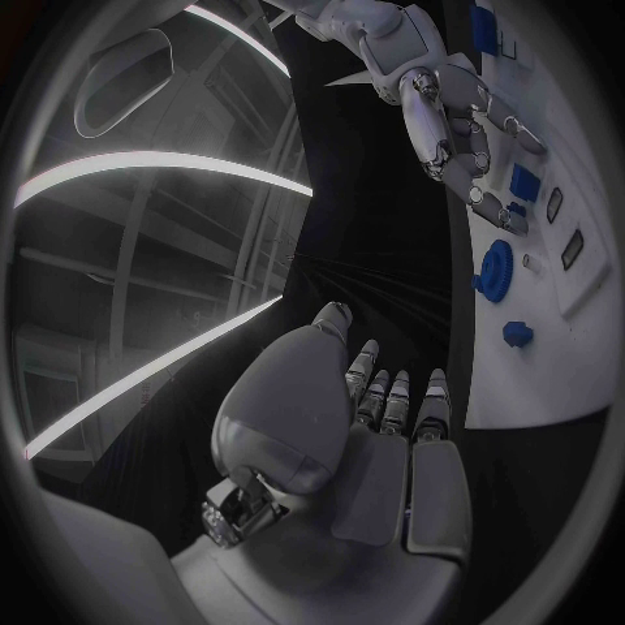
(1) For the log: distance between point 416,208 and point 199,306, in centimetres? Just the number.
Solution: 246.0
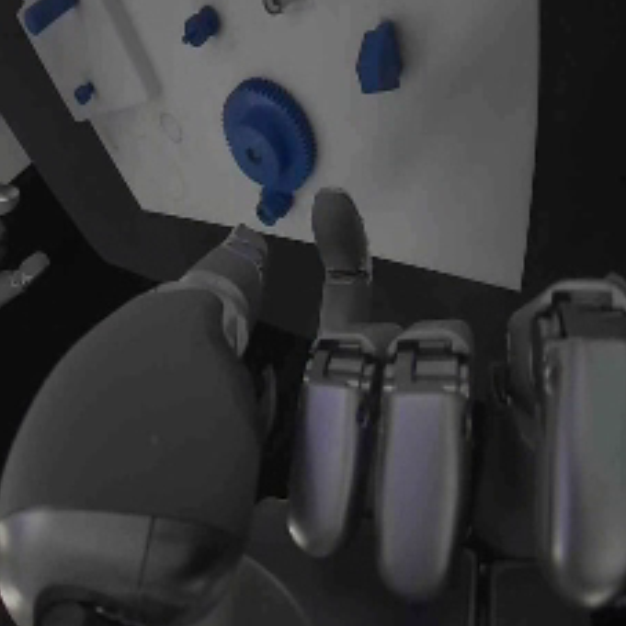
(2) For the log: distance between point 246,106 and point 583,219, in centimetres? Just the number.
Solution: 16.9
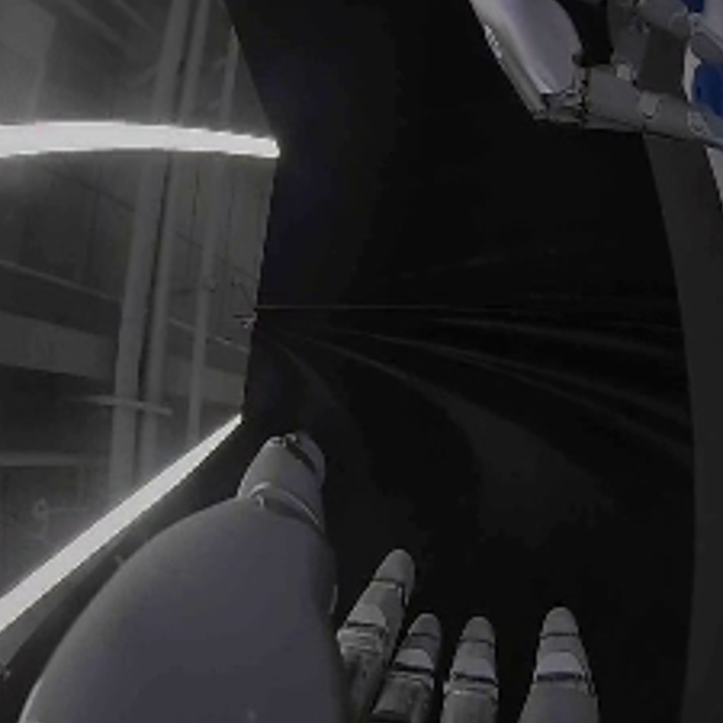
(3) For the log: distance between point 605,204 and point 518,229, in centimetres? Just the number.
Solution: 25.2
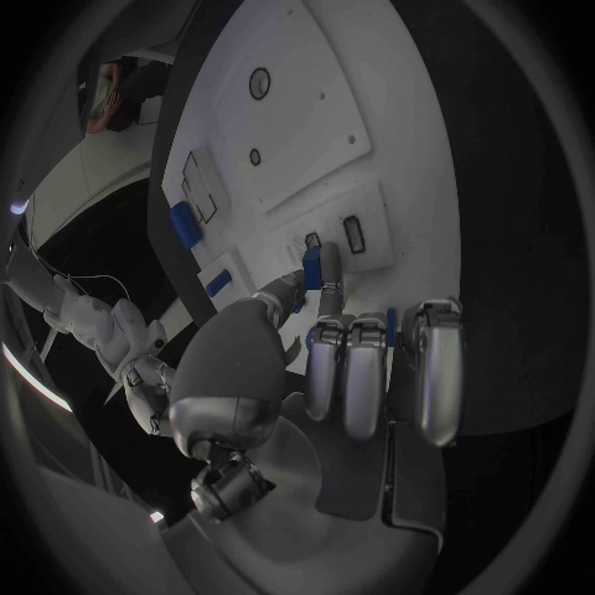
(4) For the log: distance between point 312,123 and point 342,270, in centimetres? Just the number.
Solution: 9.0
